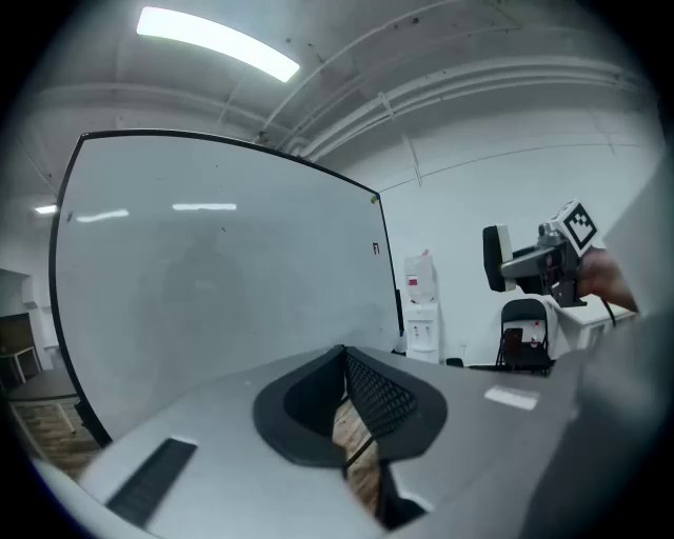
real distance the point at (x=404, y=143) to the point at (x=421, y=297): 177.5 centimeters
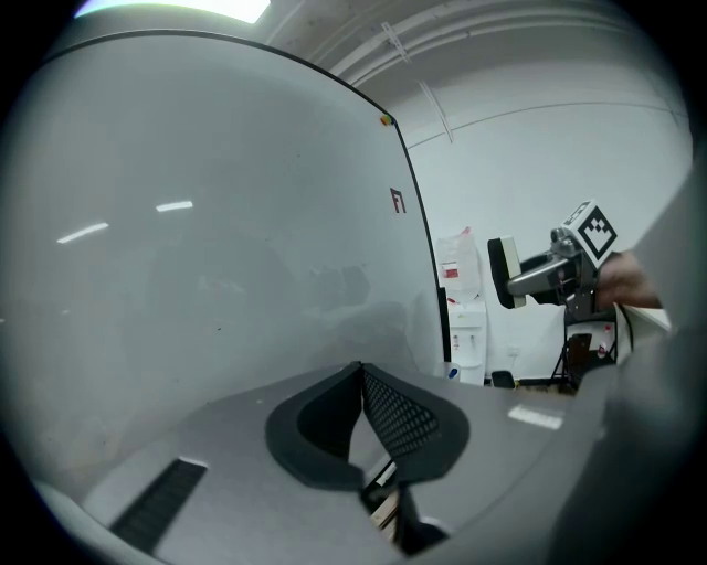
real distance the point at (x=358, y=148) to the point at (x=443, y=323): 53.5 centimeters
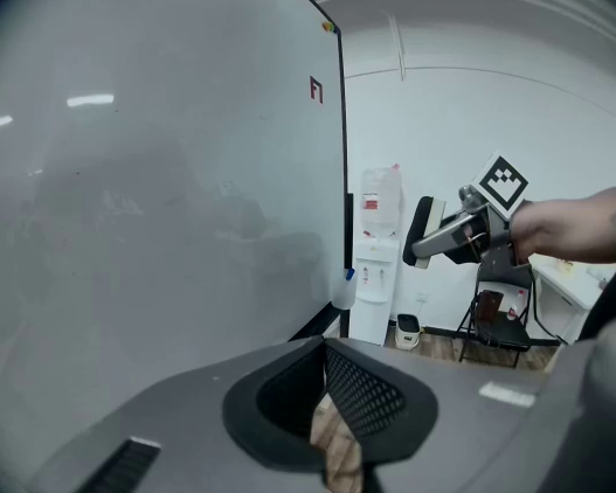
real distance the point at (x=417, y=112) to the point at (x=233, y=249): 150.3 centimeters
